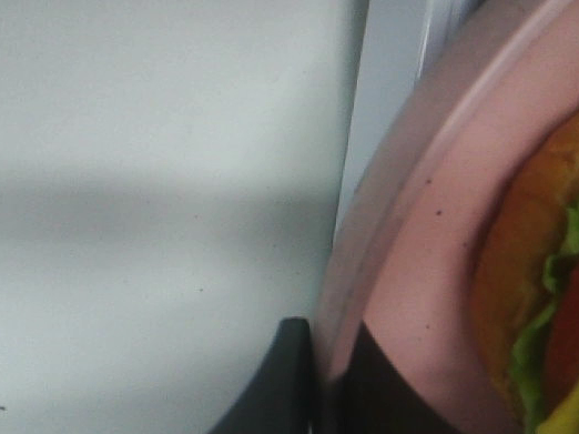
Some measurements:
What distance separates pixel x=464, y=225 from the camera? In inches, please. -> roughly 5.1 inches
Depth of pixel x=121, y=273 from the viewer? In inches, please. -> roughly 6.3 inches
Of the two, pixel x=377, y=220 and pixel x=364, y=20, which one is farther back? -> pixel x=364, y=20
I want to know how far pixel x=88, y=18 is from the camera. In inches, please. -> roughly 5.5 inches
Estimate depth: pixel x=566, y=130. In inches, please. -> roughly 4.7 inches
How far is pixel x=70, y=270 from where the picture was taken? In inches, please. -> roughly 6.0 inches
How far apart are pixel x=70, y=270 and pixel x=88, y=18 in real space, point to point? In inches, please. -> roughly 2.6 inches
